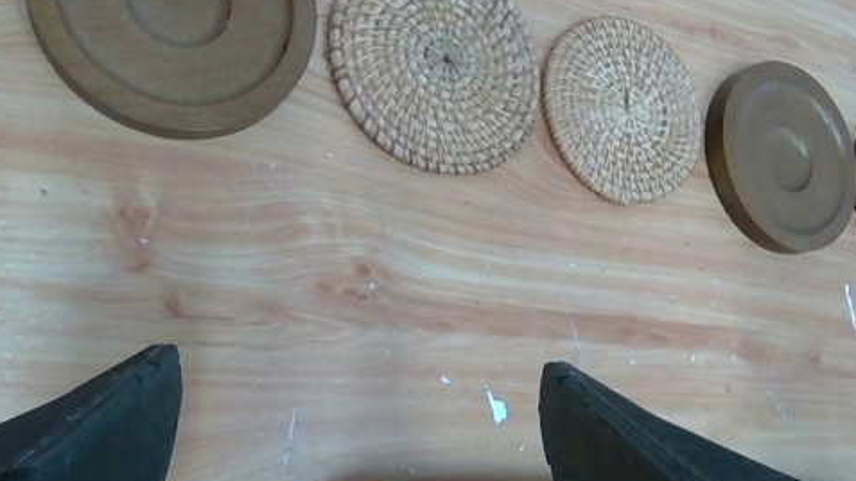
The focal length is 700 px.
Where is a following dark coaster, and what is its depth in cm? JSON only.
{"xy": [777, 144], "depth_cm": 38.9}
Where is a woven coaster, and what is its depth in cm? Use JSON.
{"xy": [435, 67], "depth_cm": 31.2}
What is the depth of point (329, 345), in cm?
28.0
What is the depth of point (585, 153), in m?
0.34
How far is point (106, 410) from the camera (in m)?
0.11
